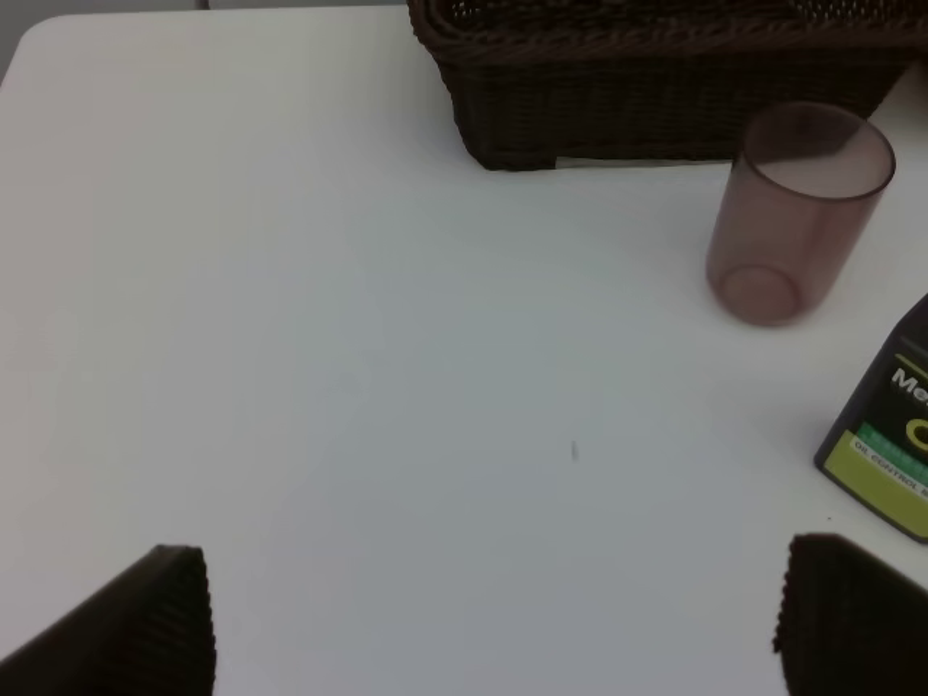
(1) If the photo is trimmed a little at a time from the bottom, which of the mauve cup or the bottle at column 875, row 448 gets cut off first?
Solution: The bottle.
(2) Scanning the photo from top to bottom, do you reach the mauve cup after the bottle at column 875, row 448?
Solution: No.
(3) In normalised coordinates running from -1 at the left edge to +1 at the right edge, is the bottle at column 875, row 448's horizontal coordinate positive or negative?
Solution: Positive.
